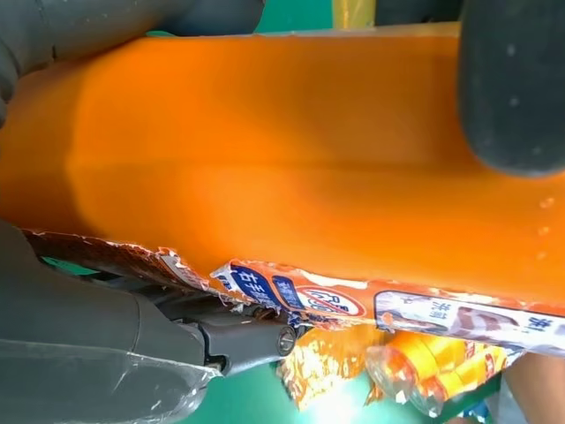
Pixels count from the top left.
What is the true 3D distance from the point at (438, 346) to the point at (354, 341)? Tell me briefly. Roughly 0.085 meters.
What is the distance between the camera and the point at (438, 346)? Tell me briefly. That's 0.398 meters.
Along the viewing direction, how far away is the point at (406, 387)? Tell me briefly. Its depth is about 0.400 meters.
